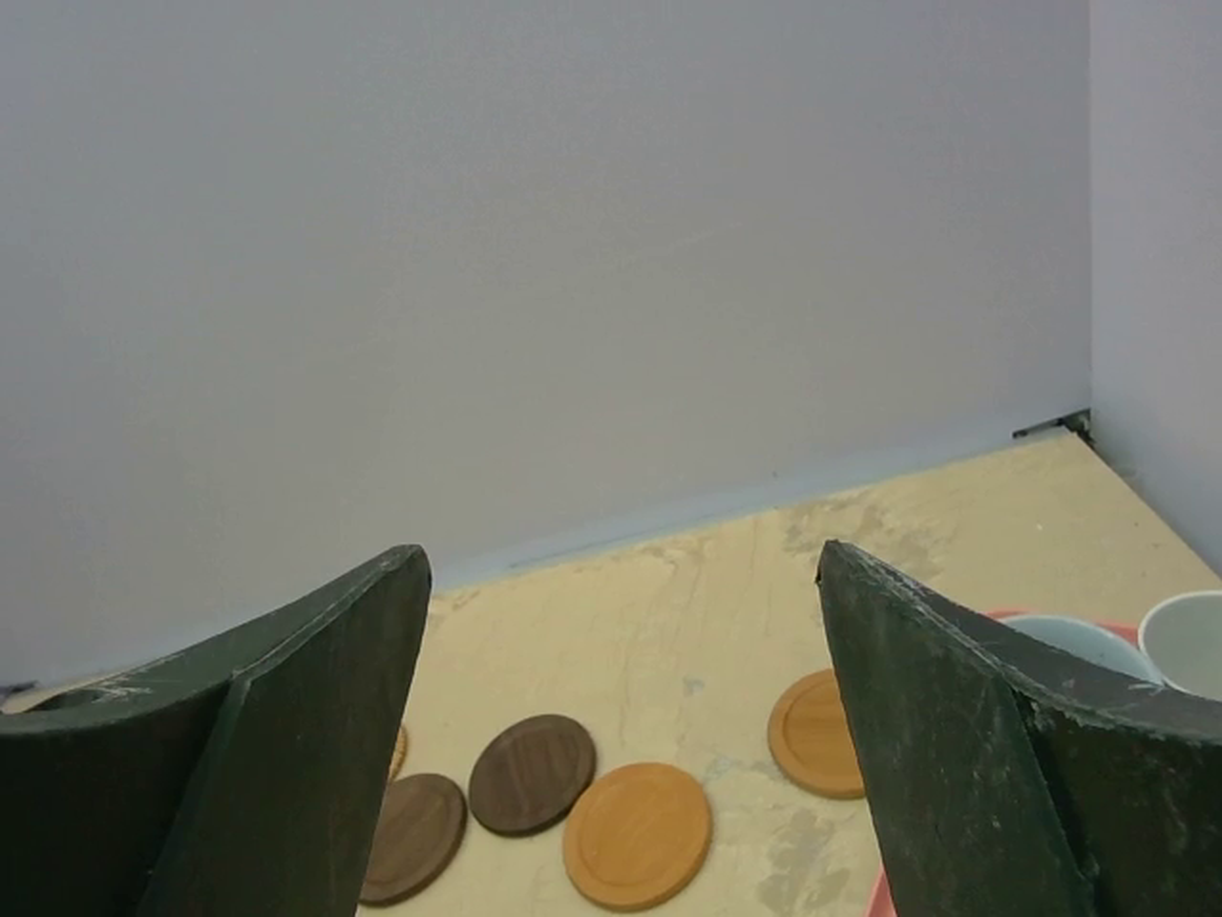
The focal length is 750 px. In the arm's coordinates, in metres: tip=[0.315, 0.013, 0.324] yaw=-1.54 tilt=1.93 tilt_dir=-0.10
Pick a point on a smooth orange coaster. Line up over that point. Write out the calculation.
Smooth orange coaster: at (638, 830)
Spot straight below the gripper: below the image
Gap right in the image ≈ -0.094 m
Gap up in the image ≈ 0.163 m
Image right, in the arm's axes = (cos(yaw), sin(yaw)) = (cos(-1.54), sin(-1.54)) = (0.031, -1.000)
Image up, in the arm's axes = (-sin(yaw), cos(yaw)) = (1.000, 0.031)
Move = gap right * image right + gap up * image up = -0.094 * (0.031, -1.000) + 0.163 * (1.000, 0.031) = (0.160, 0.099) m
New position = tip + move = (0.315, 0.013) + (0.160, 0.099) = (0.475, 0.112) m
Length of the move = sqrt(0.160^2 + 0.099^2) = 0.188 m
Lined up before moving (within 0.02 m)? 0.188 >= 0.02, so no
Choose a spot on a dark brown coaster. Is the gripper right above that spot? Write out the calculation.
Dark brown coaster: at (531, 772)
Spot straight below the gripper: below the image
Gap right in the image ≈ -0.165 m
Gap up in the image ≈ 0.219 m
Image right, in the arm's axes = (cos(yaw), sin(yaw)) = (cos(-1.54), sin(-1.54)) = (0.031, -1.000)
Image up, in the arm's axes = (-sin(yaw), cos(yaw)) = (1.000, 0.031)
Move = gap right * image right + gap up * image up = -0.165 * (0.031, -1.000) + 0.219 * (1.000, 0.031) = (0.214, 0.172) m
New position = tip + move = (0.315, 0.013) + (0.214, 0.172) = (0.529, 0.185) m
Length of the move = sqrt(0.214^2 + 0.172^2) = 0.275 m
Lined up (within 0.02 m)? 0.275 >= 0.02, so no
